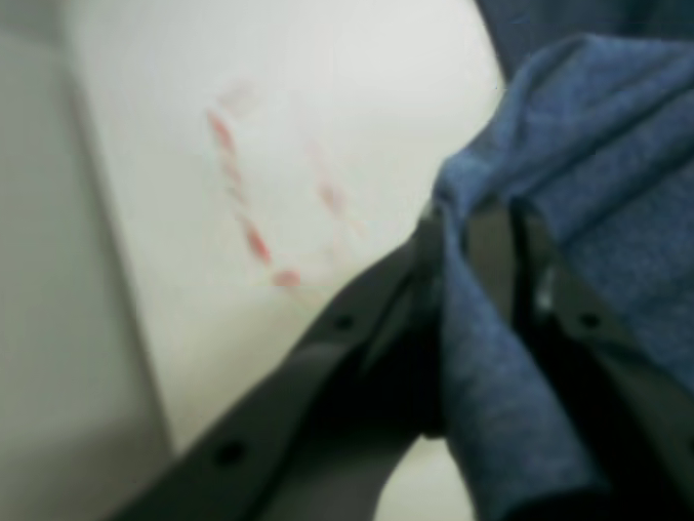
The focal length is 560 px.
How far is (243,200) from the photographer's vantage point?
483mm

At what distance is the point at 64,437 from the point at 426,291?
0.546 m

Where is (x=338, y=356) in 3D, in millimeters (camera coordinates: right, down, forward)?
(-1, 14, 81)

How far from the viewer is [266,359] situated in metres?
0.455

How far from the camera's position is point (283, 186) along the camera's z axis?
45.5cm

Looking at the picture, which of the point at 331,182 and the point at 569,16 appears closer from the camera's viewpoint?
the point at 569,16

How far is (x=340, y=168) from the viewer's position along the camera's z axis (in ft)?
1.363

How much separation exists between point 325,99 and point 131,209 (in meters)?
0.255

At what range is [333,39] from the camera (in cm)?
42.0

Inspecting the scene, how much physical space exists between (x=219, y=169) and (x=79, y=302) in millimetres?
213

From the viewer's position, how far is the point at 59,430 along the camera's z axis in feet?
1.825

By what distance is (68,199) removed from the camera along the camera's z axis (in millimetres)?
637

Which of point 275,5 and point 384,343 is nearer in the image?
point 384,343

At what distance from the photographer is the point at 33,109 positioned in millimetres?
649

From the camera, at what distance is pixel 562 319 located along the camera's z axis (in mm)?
83

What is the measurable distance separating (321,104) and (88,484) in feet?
1.302

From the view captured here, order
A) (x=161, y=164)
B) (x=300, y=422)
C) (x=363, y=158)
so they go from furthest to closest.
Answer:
(x=161, y=164) → (x=363, y=158) → (x=300, y=422)

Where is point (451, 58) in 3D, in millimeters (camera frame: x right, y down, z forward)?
(67, -128, 350)

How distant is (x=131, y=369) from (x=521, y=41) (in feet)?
1.617

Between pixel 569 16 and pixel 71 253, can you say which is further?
pixel 71 253

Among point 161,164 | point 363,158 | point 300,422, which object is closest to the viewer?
point 300,422

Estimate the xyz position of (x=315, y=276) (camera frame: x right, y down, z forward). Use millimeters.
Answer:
(-21, 12, 430)

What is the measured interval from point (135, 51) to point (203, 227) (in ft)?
0.670
